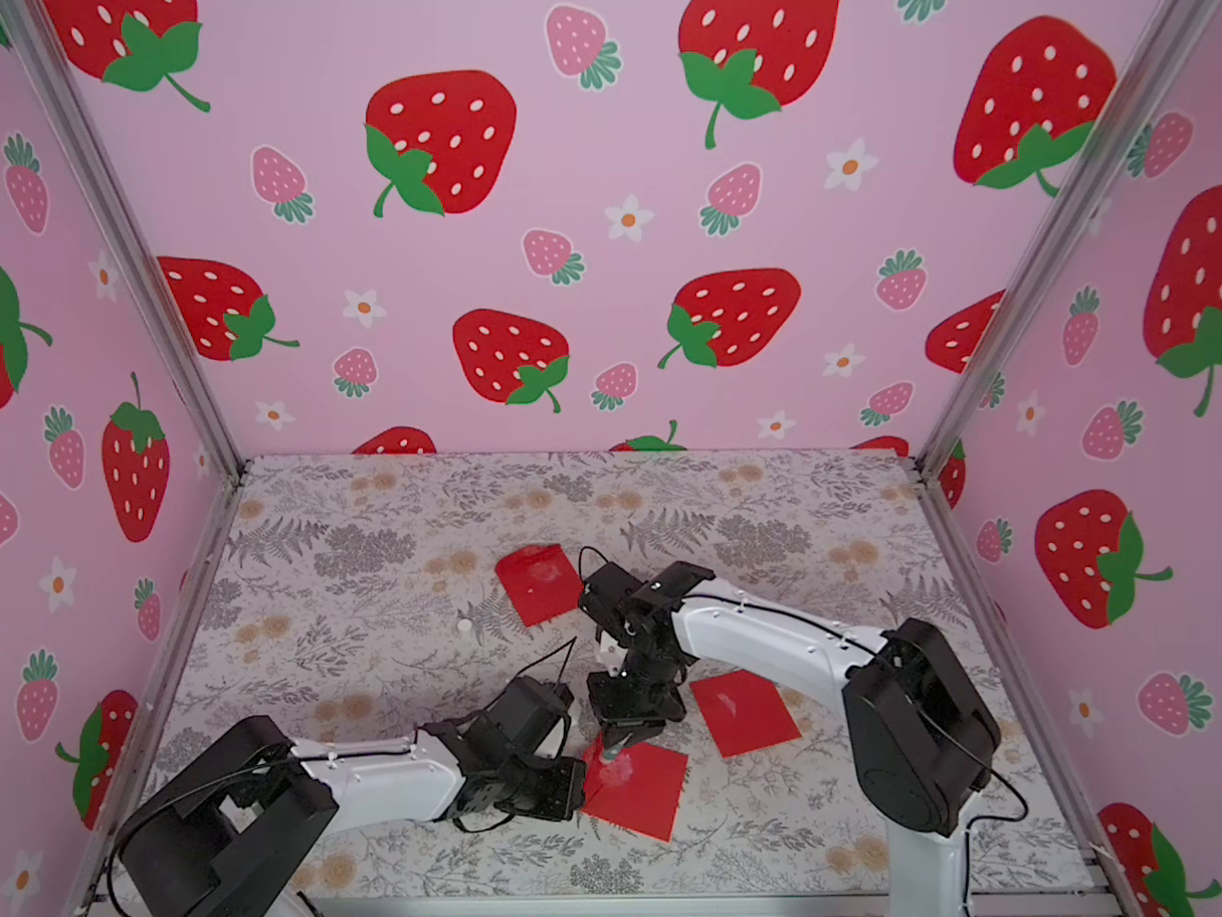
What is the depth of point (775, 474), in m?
1.23
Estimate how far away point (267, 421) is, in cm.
120.3
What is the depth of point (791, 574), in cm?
110.2
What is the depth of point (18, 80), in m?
0.78
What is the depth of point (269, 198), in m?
0.93
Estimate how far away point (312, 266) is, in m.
1.00
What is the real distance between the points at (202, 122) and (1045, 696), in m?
1.30
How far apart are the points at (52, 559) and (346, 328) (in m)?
0.49
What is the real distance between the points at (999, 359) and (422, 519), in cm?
89.9
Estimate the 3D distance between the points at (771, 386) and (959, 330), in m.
0.27
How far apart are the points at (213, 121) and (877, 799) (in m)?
0.97
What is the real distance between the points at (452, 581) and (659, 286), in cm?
51.7
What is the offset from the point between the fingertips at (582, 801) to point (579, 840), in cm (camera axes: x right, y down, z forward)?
-0.5, 3.6, -2.2
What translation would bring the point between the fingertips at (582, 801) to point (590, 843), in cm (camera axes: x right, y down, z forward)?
0.8, 4.0, -2.2
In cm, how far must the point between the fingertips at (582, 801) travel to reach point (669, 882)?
13.0
